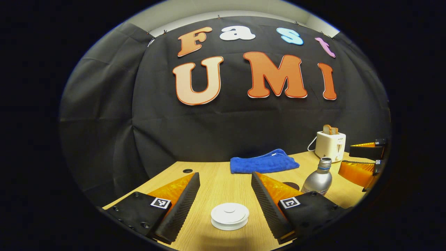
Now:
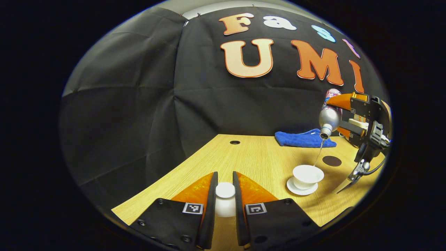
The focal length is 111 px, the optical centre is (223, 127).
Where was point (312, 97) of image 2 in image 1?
[266, 118]
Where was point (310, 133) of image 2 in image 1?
[270, 154]
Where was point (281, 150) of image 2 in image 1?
[232, 178]
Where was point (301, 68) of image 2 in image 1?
[252, 86]
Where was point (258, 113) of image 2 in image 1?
[209, 140]
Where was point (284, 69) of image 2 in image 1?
[233, 90]
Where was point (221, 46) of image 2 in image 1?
[173, 70]
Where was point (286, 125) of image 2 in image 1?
[241, 150]
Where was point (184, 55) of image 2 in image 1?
[141, 83]
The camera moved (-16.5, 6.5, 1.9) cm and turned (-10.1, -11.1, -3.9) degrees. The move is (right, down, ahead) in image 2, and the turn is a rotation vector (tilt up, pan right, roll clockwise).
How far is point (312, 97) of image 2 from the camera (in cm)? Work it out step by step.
In image 1: (266, 118)
Lens distortion: too large to triangulate
Depth by eye ≈ 48.8 cm
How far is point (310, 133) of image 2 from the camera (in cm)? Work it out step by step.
In image 1: (270, 154)
Lens distortion: too large to triangulate
Depth by eye ≈ 55.7 cm
